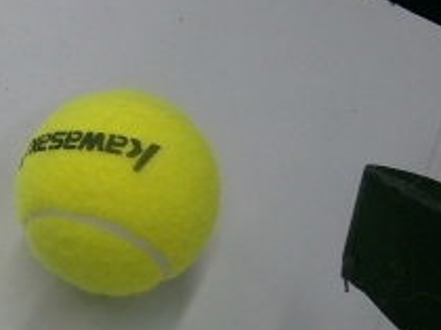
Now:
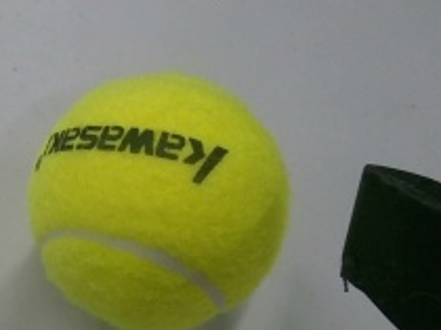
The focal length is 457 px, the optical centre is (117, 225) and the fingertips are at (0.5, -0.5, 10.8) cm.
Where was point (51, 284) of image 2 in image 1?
[34, 259]
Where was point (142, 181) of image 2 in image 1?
[95, 171]
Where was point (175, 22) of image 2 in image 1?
[145, 44]
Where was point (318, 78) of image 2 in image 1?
[269, 88]
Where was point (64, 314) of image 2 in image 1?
[45, 284]
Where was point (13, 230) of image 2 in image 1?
[5, 221]
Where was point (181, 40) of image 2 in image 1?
[150, 60]
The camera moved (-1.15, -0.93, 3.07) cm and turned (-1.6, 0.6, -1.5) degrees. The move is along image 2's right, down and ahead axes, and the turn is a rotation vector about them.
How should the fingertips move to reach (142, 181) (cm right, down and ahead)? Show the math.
Match in image 1: (95, 171)
Lens distortion: small
Corrected for the turn = (95, 171) rotated by (1.6, -0.6, 1.5) degrees = (92, 157)
Parallax in x = 92 - 142 = -50 px
Pixels from centre = 92 - 117 = -25 px
Depth = (focal length × move right - pixels from centre × move ahead) / parallax = (457 × (-1.15) - (-25) × 3.07) / (-50) = (-525.55 - (-76.75)) / (-50) = -448.8 / (-50) = 9.0 cm
Right of the camera = (x - centre x) × depth / focal length = (142 - 117) × 9.0 / 457 = 0.5 cm
Down from the camera = (y - centre y) × depth / focal length = (181 - 225) × 9.0 / 457 = -0.9 cm
From the fingertips = (right, down, depth) - fingertips = (0.5, -0.9, 9.0) - (0.5, -0.5, 10.8) = (0.0, -0.4, -1.8) cm
Between the fingers? yes
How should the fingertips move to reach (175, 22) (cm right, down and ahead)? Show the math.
Match in image 1: (145, 44)
Lens distortion: small
Corrected for the turn = (145, 44) rotated by (1.6, -0.6, 1.5) degrees = (145, 30)
Parallax in x = 145 - 175 = -30 px
Pixels from centre = 145 - 117 = 28 px
Depth = (focal length × move right - pixels from centre × move ahead) / parallax = (457 × (-1.15) - 28 × 3.07) / (-30) = (-525.55 - 85.96) / (-30) = -611.51 / (-30) = 20.4 cm
Right of the camera = (x - centre x) × depth / focal length = (175 - 117) × 20.4 / 457 = 2.6 cm
Down from the camera = (y - centre y) × depth / focal length = (22 - 225) × 20.4 / 457 = -9.1 cm
From the fingertips = (right, down, depth) - fingertips = (2.6, -9.1, 20.4) - (0.5, -0.5, 10.8) = (2.1, -8.6, 9.6) cm
Between the fingers? no
